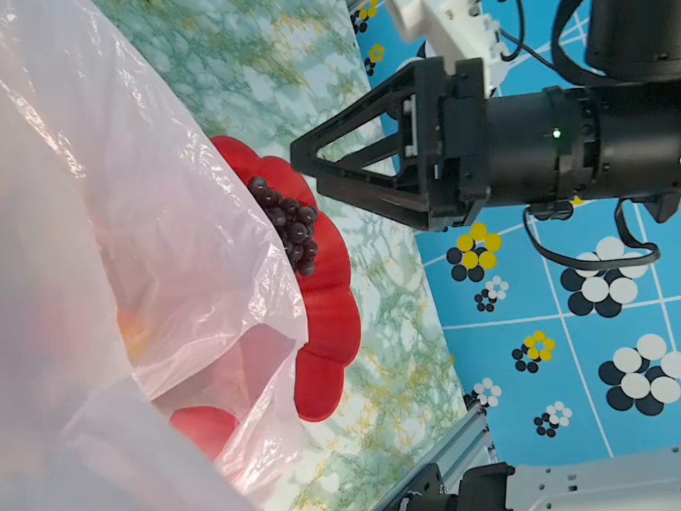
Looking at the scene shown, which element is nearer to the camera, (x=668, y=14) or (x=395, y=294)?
(x=668, y=14)

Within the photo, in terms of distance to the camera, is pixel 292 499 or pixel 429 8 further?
pixel 292 499

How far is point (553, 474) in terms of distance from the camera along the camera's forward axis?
1.522ft

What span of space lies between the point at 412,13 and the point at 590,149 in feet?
0.389

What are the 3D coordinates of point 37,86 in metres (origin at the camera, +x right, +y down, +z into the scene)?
(-0.114, -0.059, 0.177)

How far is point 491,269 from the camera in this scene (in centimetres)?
84.4

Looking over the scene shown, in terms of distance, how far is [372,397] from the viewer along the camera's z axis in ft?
1.999

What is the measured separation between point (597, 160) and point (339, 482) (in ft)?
1.316

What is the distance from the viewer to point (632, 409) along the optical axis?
0.738 m

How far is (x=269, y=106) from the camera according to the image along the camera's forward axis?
61.8 centimetres

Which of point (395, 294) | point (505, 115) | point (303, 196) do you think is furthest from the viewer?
point (395, 294)

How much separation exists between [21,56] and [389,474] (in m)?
0.557

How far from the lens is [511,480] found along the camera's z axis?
1.623 ft

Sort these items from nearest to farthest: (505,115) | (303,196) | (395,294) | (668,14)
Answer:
(668,14) < (505,115) < (303,196) < (395,294)

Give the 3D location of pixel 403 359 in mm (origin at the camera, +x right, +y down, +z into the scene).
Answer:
(91, 143, 702)

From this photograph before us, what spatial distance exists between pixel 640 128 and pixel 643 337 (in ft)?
1.965

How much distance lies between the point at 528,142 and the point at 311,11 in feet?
2.101

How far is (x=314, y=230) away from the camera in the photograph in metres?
0.539

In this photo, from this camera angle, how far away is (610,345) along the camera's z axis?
751mm

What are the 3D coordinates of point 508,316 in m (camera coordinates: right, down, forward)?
(0.284, 0.101, 0.832)

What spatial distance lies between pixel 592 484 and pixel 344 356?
246mm

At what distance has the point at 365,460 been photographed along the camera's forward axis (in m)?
0.560

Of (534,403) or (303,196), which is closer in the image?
(303,196)
